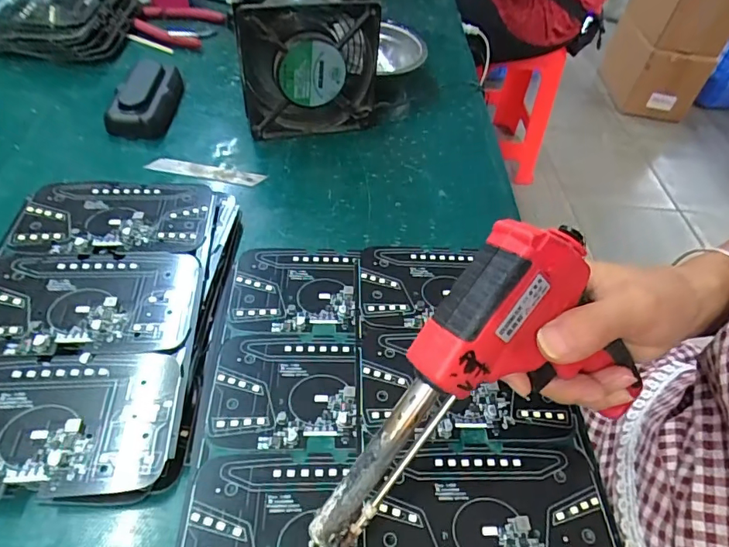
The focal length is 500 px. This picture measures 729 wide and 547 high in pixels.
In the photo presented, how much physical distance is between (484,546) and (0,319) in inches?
11.96

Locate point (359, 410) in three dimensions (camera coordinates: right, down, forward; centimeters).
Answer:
(-0.2, 8.2, 29.9)

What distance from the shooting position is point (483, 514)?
0.26 m

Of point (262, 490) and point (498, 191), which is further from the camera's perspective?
point (498, 191)

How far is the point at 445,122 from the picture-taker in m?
0.53

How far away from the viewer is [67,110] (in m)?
0.48

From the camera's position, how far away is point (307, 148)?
0.48 meters

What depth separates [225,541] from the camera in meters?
0.25

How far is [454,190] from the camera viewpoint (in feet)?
1.47

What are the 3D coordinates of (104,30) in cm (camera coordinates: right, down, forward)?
(-27.6, -25.9, 54.0)

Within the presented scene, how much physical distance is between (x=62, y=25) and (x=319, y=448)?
1.611ft

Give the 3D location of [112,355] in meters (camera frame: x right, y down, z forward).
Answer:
(-0.147, 0.048, 0.296)

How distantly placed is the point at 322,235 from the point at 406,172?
0.374ft

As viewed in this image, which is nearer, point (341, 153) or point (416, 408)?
point (416, 408)

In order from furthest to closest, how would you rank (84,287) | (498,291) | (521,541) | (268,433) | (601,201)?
(601,201)
(84,287)
(268,433)
(521,541)
(498,291)

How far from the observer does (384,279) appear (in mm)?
368

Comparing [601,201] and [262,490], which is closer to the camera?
[262,490]

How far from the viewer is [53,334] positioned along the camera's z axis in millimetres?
300

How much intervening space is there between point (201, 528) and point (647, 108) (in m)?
2.35

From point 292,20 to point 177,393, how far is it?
1.001 feet

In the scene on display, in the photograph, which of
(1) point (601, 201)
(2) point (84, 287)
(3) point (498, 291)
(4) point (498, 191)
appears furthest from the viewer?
(1) point (601, 201)

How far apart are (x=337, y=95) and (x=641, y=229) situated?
1552 millimetres

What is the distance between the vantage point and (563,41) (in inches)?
50.72
